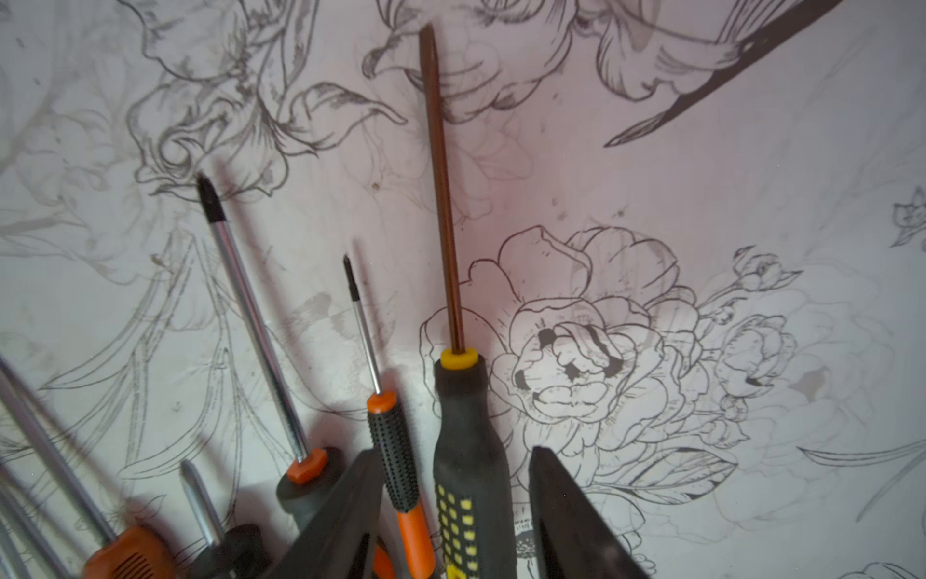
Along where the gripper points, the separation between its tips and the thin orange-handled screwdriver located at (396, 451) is 0.8in.
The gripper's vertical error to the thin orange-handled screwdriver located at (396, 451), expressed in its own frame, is 0.8in down.
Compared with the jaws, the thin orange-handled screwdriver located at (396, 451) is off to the left.
